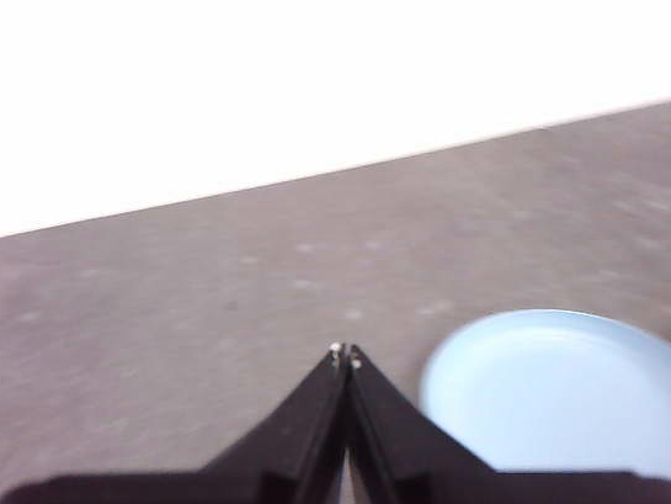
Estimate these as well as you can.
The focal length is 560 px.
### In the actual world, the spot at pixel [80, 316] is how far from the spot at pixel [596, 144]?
69.4 cm

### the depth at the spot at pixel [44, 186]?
73.5 cm

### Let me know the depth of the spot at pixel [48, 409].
47.4 cm

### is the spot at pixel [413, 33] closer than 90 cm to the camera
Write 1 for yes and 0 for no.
1

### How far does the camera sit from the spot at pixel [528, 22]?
77.3 cm

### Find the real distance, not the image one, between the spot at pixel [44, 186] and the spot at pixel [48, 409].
36.6 cm

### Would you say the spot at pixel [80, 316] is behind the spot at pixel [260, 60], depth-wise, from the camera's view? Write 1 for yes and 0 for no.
0

